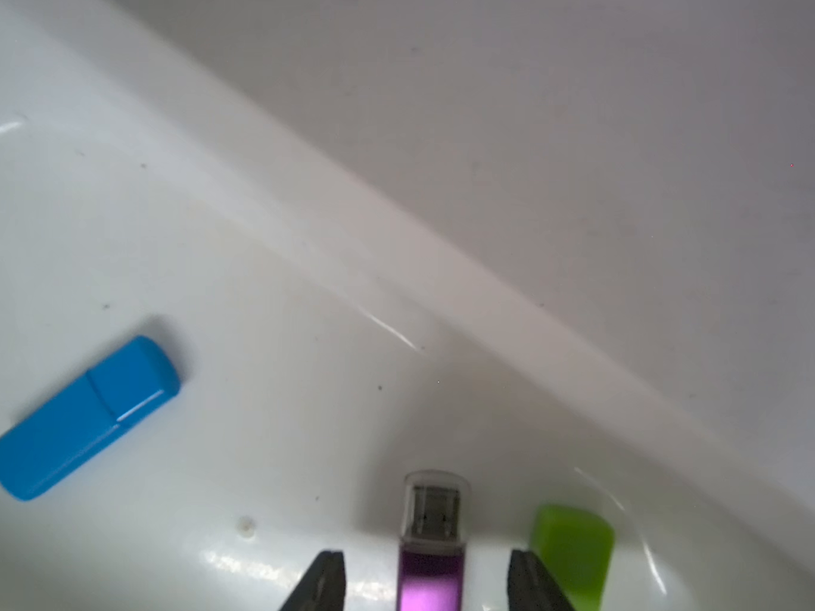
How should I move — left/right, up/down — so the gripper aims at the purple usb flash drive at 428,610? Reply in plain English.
You'd go 0.1 in to the right and 0.5 in down.
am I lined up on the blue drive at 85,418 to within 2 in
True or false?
false
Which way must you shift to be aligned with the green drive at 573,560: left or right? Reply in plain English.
Right, judging by the image.
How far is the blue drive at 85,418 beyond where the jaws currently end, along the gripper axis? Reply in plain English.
Around 0.8 in to go.
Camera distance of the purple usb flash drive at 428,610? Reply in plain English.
The purple usb flash drive at 428,610 sits about 4.0 in away.
